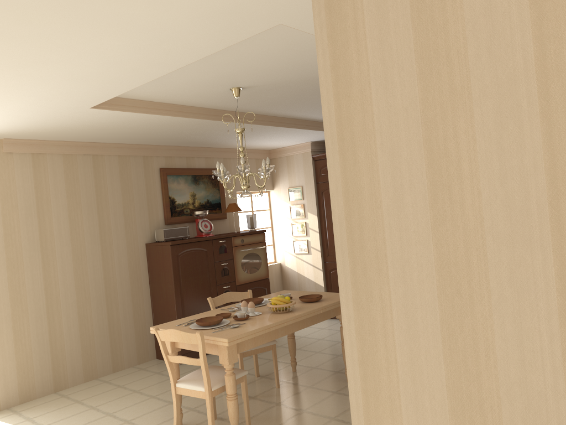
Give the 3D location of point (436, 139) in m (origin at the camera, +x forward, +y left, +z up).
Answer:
(1.43, -0.45, 0.21)

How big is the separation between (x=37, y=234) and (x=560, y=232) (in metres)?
4.74

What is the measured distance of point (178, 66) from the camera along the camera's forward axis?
2963 millimetres

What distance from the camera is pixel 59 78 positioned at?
299cm

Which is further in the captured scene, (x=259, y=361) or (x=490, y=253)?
(x=259, y=361)

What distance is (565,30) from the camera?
1195mm

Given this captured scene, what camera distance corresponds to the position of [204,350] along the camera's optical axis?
3.26 meters

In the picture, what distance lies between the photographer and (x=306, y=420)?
3.65 metres

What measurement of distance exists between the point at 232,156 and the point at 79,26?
4563 millimetres

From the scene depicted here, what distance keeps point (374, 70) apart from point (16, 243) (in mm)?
4268

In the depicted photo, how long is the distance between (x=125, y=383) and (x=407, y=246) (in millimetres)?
4241

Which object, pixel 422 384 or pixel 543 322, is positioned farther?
pixel 422 384

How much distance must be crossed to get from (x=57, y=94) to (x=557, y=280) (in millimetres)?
3195

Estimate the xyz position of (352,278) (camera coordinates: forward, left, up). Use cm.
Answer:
(166, -24, -22)

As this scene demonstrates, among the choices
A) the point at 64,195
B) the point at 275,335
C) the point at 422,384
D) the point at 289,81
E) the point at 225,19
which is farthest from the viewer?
the point at 64,195

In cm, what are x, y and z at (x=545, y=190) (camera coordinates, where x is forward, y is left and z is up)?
(125, -67, 6)

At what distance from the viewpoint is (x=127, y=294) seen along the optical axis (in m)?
5.49

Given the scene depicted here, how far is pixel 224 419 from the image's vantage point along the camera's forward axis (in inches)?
150

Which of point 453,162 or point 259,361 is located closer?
point 453,162

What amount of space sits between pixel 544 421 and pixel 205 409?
324 centimetres

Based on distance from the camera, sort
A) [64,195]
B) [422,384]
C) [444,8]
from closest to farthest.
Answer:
[444,8], [422,384], [64,195]

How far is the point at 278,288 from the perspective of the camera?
734cm

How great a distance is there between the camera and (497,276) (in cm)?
134
